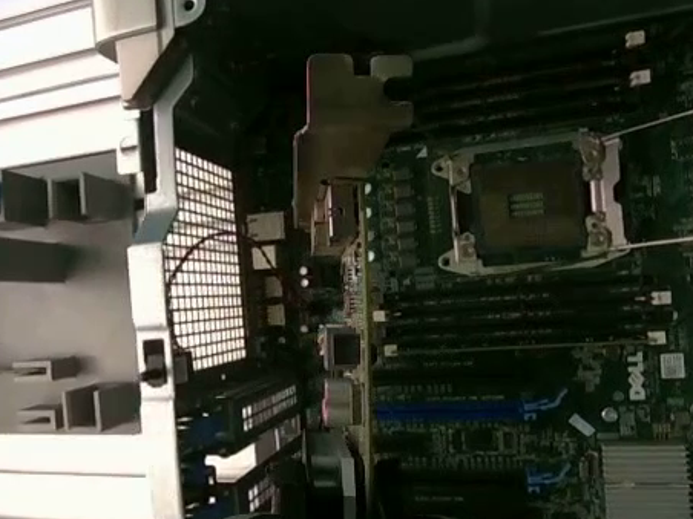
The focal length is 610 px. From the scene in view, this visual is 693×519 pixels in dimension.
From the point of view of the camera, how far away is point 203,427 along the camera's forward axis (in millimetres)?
274

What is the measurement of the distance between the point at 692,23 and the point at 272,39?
22.0cm

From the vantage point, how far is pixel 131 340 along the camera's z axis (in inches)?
16.97

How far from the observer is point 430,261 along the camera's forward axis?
365 mm

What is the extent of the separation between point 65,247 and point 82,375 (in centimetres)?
9.9

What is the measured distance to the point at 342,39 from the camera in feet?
1.072

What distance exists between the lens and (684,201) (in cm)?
33.7

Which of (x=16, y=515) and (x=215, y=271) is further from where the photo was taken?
(x=16, y=515)

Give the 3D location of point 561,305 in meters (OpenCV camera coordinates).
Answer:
(0.120, 0.026, 0.346)

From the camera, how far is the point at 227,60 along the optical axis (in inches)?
11.76

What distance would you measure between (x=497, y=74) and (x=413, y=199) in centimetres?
8.5

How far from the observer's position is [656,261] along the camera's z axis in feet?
1.107

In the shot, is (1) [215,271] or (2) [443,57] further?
(2) [443,57]

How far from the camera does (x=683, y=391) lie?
332 mm

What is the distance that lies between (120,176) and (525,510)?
35.3 cm

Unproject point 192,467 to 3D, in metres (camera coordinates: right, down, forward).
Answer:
(-0.071, 0.097, 0.269)
